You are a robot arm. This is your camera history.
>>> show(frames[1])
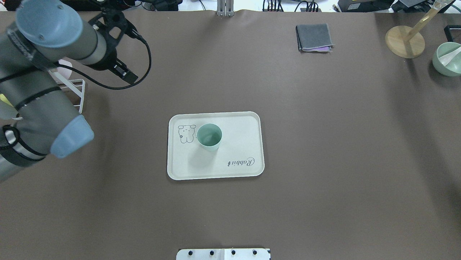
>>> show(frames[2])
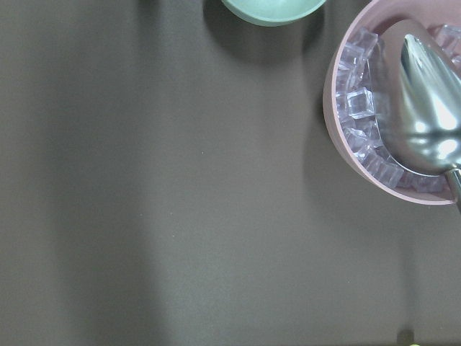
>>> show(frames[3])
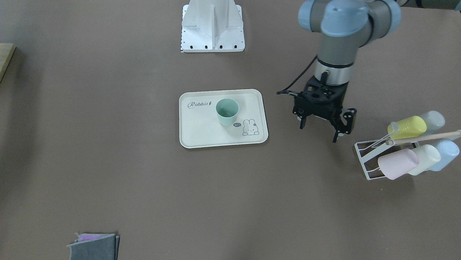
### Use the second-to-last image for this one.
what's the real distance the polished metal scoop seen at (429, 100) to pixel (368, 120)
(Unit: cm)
5.3

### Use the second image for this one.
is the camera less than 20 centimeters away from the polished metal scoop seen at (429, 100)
no

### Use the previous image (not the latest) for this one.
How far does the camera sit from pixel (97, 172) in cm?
35.6

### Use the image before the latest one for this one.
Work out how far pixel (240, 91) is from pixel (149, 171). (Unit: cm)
13.4

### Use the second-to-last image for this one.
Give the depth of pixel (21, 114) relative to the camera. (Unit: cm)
34.6

